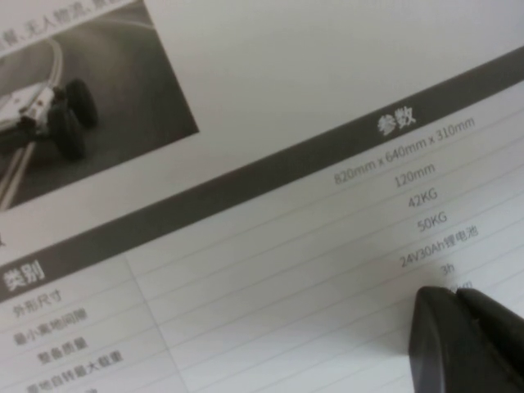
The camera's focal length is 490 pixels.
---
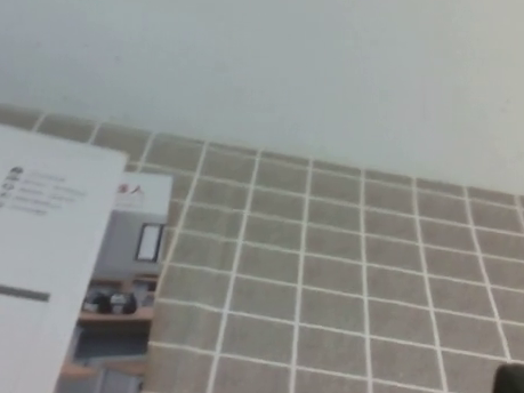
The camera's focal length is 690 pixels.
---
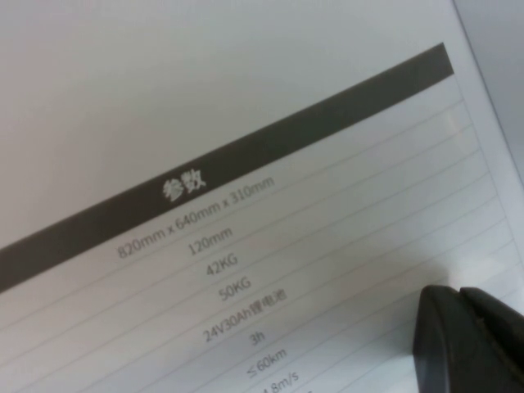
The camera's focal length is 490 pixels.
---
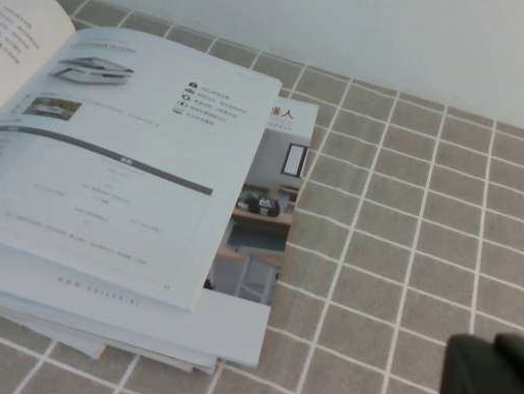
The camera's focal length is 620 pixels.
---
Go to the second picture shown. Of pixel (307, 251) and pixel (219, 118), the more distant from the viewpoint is pixel (219, 118).
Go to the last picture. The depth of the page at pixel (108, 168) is 46.0 cm.
